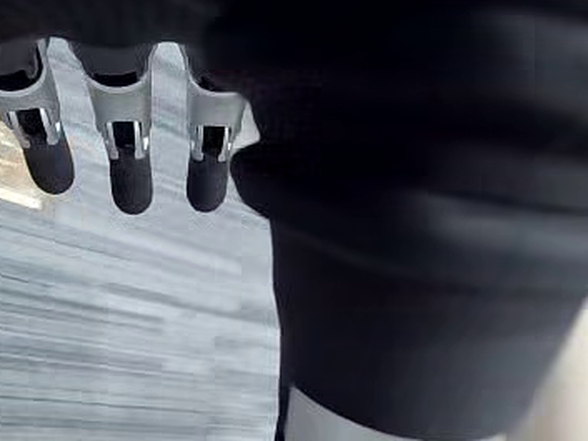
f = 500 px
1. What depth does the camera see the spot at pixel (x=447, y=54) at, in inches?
About 2 inches
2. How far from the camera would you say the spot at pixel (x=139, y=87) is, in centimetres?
About 15 centimetres
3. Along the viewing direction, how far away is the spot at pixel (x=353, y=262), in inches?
About 2 inches
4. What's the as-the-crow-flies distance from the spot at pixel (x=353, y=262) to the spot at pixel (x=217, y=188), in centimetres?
About 12 centimetres
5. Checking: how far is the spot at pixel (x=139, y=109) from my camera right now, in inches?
About 6 inches
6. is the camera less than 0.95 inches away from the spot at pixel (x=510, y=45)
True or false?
False
